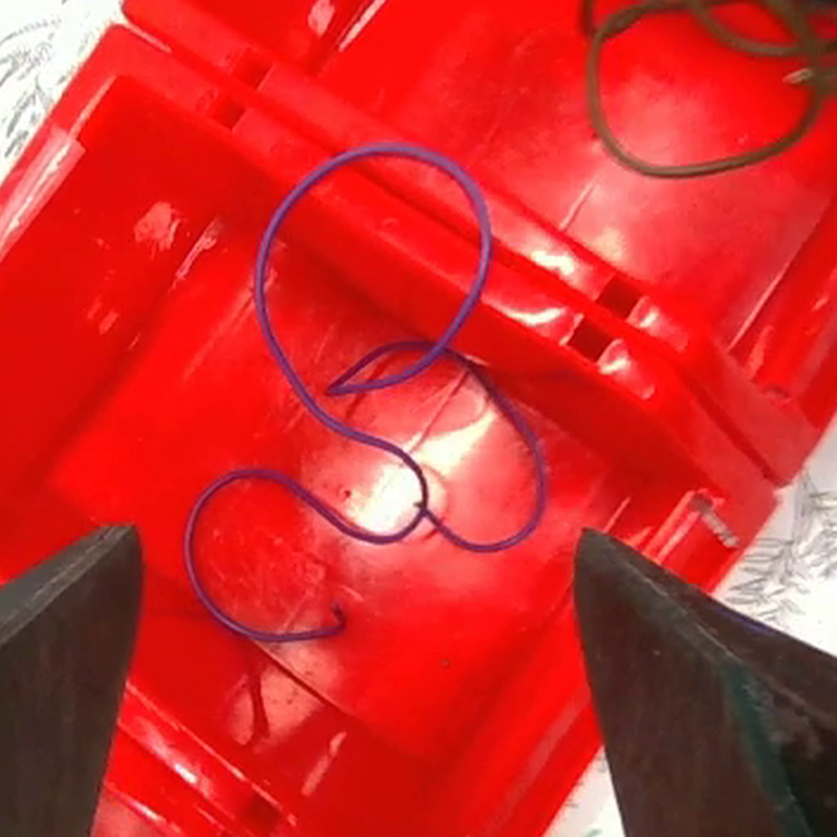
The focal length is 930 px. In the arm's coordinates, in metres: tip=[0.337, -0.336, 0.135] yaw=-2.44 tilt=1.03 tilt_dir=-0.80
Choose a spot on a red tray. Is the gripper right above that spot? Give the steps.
Red tray: pixel (366, 3)
Going straight down, the gripper lands at: (408, 562)
Offset right in the image ≈ -0.011 m
Offset up in the image ≈ 0.159 m
Image right, in the arm's axes = (cos(yaw), sin(yaw)) = (cos(-2.44), sin(-2.44)) = (-0.764, -0.645)
Image up, in the arm's axes = (-sin(yaw), cos(yaw)) = (0.645, -0.764)
Move = offset right × image right + offset up × image up = -0.011 × (-0.764, -0.645) + 0.159 × (0.645, -0.764) = (0.111, -0.114) m
New position = tip + move = (0.337, -0.336) + (0.111, -0.114) = (0.448, -0.450) m
Distance to move = √(0.111² + (-0.114)²) = 0.159 m
Lined up (within 0.02 m)? 0.159 ≥ 0.02, so no
